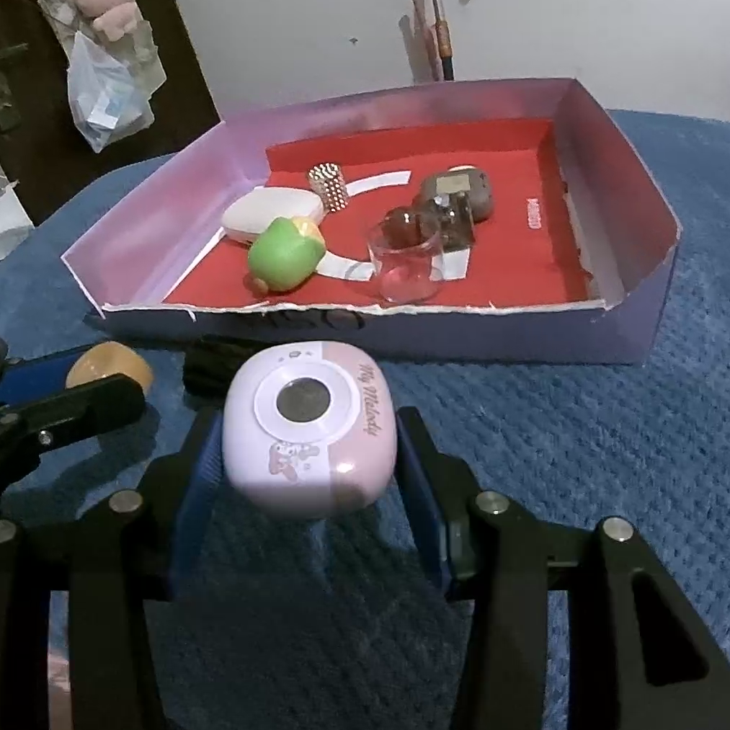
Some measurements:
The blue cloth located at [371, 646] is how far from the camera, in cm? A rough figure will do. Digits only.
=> 11
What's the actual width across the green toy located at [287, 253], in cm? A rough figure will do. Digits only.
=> 4
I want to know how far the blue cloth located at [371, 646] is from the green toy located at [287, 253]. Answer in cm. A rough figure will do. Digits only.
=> 20
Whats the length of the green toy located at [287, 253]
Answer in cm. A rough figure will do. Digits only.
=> 5
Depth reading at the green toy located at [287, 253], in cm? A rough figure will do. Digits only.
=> 25
